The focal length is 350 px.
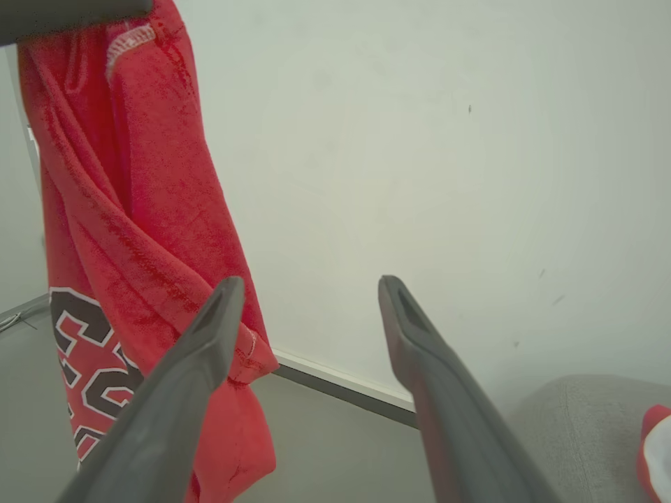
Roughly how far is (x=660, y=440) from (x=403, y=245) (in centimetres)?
37.9

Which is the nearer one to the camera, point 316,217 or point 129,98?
point 129,98

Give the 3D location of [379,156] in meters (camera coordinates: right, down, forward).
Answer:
(0.067, -0.144, 0.531)

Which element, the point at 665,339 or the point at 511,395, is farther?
the point at 511,395

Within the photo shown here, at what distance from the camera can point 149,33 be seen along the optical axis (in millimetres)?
150

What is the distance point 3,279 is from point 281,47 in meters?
0.838

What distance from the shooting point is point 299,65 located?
0.535m

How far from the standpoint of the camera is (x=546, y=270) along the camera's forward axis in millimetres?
489

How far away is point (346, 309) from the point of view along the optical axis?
0.639 m

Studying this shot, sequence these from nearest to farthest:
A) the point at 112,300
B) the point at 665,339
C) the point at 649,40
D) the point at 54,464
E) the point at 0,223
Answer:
1. the point at 112,300
2. the point at 649,40
3. the point at 665,339
4. the point at 54,464
5. the point at 0,223

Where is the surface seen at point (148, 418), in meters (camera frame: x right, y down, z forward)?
(-0.037, 0.033, 0.062)

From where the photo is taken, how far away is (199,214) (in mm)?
174

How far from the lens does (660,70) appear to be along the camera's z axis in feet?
1.253

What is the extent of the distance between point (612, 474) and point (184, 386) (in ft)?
1.188

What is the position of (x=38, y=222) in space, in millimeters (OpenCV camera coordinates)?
(-740, -74, 804)

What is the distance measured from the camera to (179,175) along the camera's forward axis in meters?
0.168

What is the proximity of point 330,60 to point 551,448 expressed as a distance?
559 millimetres

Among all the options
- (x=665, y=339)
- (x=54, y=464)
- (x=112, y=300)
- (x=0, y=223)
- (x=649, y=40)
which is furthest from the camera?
(x=0, y=223)

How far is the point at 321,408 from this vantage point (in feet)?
2.270

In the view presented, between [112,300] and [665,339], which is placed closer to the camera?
[112,300]

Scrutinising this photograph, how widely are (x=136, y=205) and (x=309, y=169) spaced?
1.449 feet

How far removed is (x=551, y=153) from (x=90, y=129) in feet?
1.618

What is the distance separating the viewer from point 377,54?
1.608ft
